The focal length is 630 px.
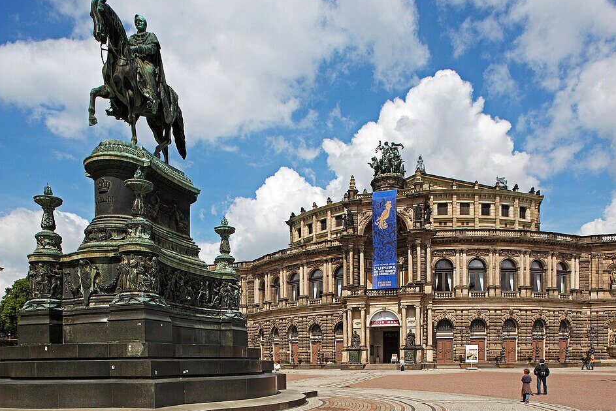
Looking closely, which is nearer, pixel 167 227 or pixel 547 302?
pixel 167 227

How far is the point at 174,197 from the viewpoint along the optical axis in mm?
20151

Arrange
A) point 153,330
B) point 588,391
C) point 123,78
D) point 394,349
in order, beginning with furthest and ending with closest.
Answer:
point 394,349
point 588,391
point 123,78
point 153,330

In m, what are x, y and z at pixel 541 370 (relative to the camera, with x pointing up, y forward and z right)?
(-6.80, 25.71, 9.62)

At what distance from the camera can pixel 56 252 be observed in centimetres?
1697

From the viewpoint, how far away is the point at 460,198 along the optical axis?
76142mm

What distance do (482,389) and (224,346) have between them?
1655 cm

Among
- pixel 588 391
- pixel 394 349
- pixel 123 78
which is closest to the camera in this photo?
pixel 123 78

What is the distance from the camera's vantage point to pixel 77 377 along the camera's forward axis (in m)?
14.9

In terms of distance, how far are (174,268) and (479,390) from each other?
17741 mm

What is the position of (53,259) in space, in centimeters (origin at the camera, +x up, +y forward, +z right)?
(-144, 1690, -676)

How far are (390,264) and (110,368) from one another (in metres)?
53.4

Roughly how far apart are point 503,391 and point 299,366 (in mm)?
47161

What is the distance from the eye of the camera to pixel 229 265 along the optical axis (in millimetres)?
21699

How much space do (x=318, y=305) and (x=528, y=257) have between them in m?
24.4

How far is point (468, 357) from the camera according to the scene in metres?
63.8

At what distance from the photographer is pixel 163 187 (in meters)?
19.5

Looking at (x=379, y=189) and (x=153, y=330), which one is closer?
(x=153, y=330)

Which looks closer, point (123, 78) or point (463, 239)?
point (123, 78)

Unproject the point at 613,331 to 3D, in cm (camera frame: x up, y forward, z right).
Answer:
(-1407, 6948, 3403)

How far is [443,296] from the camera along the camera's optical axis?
67831mm

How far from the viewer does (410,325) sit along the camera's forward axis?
64.1 meters

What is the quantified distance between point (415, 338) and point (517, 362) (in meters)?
12.2
